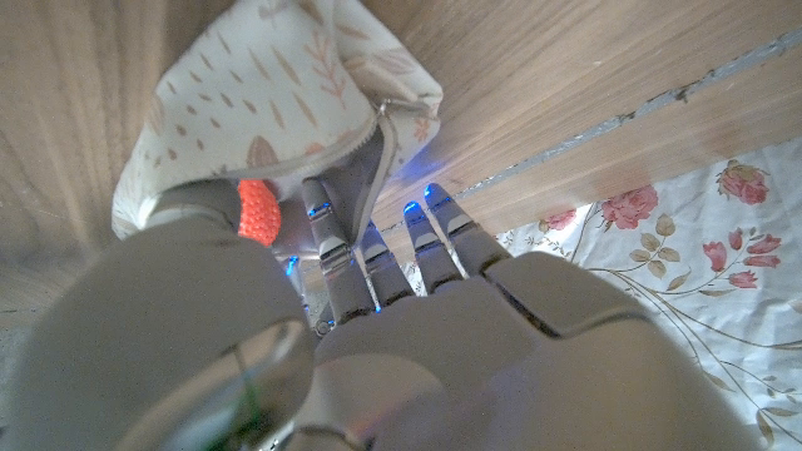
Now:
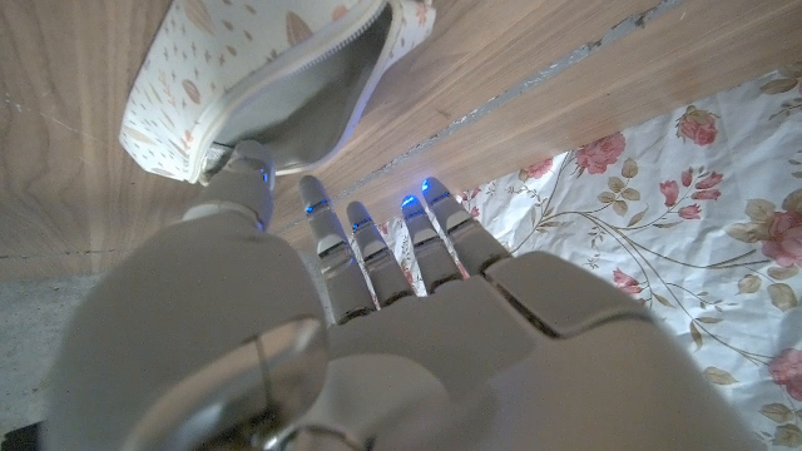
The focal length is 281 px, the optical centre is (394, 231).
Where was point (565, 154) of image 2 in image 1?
[590, 206]
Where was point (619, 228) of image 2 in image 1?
[657, 292]
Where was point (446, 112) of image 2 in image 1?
[459, 180]
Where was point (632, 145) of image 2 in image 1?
[665, 200]
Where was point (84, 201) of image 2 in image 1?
[84, 268]
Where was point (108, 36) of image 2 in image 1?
[82, 144]
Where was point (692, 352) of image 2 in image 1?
[762, 450]
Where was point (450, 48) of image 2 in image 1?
[462, 129]
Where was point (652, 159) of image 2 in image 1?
[691, 217]
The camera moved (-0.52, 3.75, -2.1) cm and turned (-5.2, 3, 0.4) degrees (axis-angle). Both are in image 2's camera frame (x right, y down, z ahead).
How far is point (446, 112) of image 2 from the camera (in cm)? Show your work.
Same point in image 1: (459, 180)
Lens distortion: small, but non-square pixels can throw off triangulation
Depth ~ 24.7 cm
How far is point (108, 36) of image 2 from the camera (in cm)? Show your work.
Same point in image 1: (82, 144)
Lens distortion: small, but non-square pixels can throw off triangulation
Depth ~ 12.2 cm
